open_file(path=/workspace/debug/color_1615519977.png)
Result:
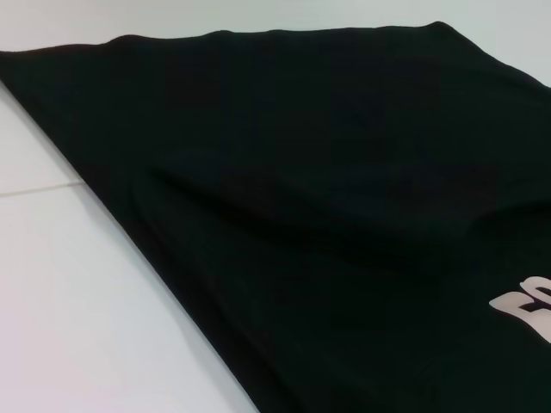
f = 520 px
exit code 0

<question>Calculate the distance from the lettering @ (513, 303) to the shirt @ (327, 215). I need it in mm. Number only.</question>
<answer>118</answer>
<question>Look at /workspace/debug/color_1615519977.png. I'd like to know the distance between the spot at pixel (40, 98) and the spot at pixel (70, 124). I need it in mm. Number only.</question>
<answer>39</answer>
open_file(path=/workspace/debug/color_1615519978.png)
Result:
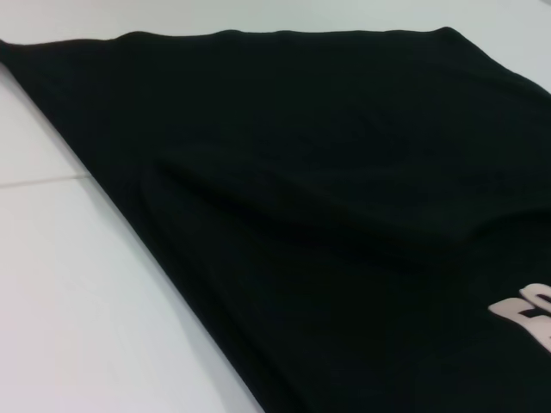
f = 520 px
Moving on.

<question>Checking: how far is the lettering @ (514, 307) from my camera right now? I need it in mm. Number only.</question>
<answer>309</answer>
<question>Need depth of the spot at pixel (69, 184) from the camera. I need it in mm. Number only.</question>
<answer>314</answer>
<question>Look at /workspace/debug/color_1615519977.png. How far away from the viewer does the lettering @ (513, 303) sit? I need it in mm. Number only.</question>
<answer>308</answer>
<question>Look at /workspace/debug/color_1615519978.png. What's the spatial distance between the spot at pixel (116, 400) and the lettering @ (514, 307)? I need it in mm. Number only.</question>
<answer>226</answer>
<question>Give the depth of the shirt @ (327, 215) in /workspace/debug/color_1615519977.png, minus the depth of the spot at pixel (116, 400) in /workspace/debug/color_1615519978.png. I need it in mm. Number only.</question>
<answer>104</answer>
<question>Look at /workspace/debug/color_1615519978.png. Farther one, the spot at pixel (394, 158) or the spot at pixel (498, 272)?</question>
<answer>spot at pixel (394, 158)</answer>
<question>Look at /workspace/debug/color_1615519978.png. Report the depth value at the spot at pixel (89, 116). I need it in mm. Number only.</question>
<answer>369</answer>
